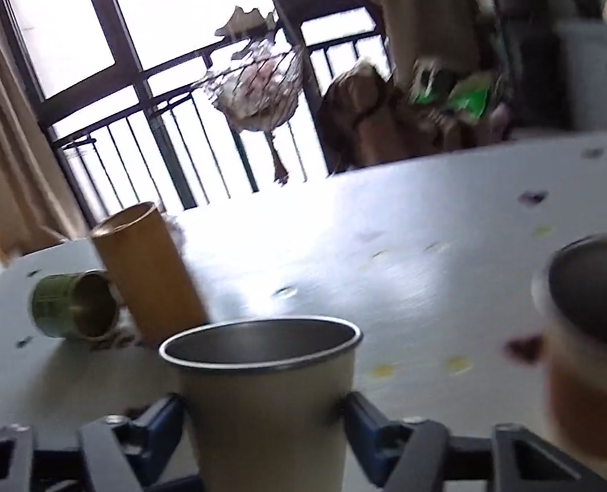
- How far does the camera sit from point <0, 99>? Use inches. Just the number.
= 77.7
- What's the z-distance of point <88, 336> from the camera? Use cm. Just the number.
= 40.0
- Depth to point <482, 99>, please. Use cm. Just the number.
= 135.4
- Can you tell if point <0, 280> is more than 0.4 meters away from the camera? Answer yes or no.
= Yes
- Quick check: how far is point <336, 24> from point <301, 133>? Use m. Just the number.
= 0.568
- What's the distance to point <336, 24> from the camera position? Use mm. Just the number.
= 1811
